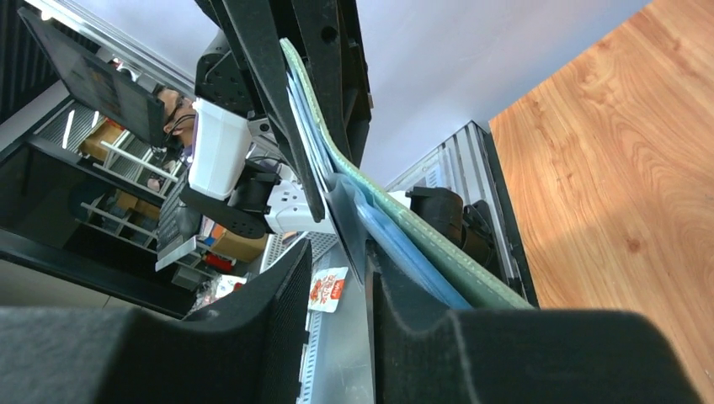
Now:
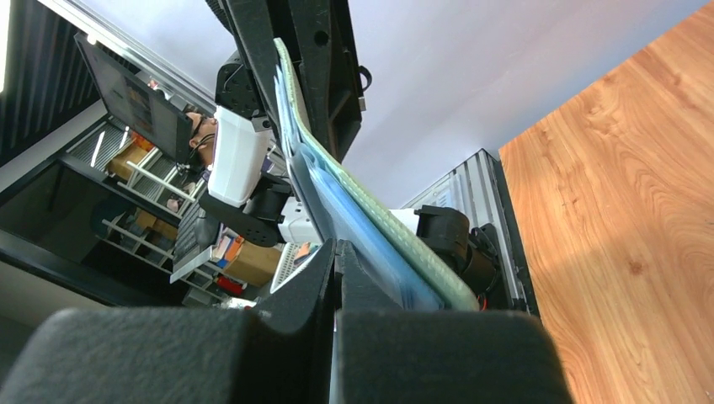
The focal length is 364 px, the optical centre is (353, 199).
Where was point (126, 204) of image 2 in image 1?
[105, 186]
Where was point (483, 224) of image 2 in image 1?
[475, 201]
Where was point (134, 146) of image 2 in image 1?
[107, 125]
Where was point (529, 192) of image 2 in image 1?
[521, 166]
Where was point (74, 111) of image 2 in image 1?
[38, 89]
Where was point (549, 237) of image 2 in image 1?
[543, 214]
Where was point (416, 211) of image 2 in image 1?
[407, 194]
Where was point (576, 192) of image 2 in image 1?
[571, 166]
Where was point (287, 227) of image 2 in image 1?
[274, 218]
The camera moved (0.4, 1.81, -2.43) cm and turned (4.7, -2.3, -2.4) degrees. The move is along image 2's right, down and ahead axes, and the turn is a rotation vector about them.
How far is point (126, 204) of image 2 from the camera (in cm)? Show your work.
Match in image 1: (105, 186)
Lens distortion: small
Without the rotation = (105, 186) rotated by (-4.7, 2.3, 2.4) degrees = (126, 206)
Parallax in y = 206 - 204 = 2 px, too small to triangulate
Estimated depth ≈ 421.6 cm
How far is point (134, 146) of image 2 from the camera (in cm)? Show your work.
Match in image 1: (107, 125)
Lens distortion: small
Without the rotation = (107, 125) rotated by (-4.7, 2.3, 2.4) degrees = (133, 148)
Parallax in y = 148 - 146 = 2 px, too small to triangulate
Estimated depth ≈ 408.8 cm
